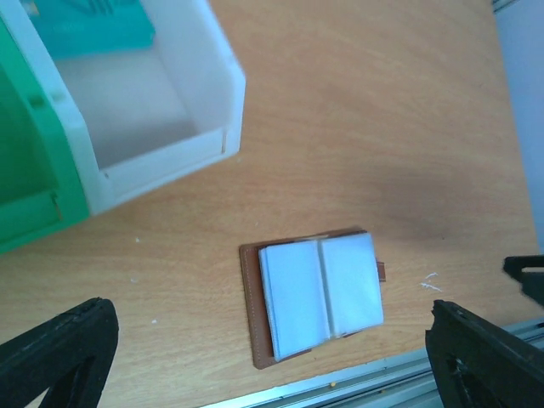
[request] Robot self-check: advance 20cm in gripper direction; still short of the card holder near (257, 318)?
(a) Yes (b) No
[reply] b
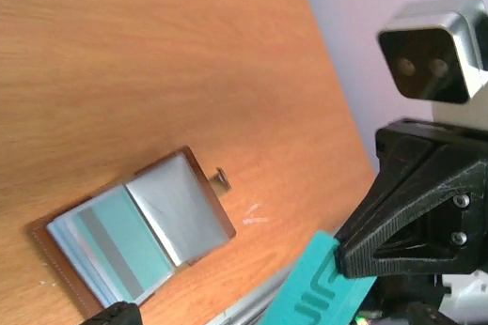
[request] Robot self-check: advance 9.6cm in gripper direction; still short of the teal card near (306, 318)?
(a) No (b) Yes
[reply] a
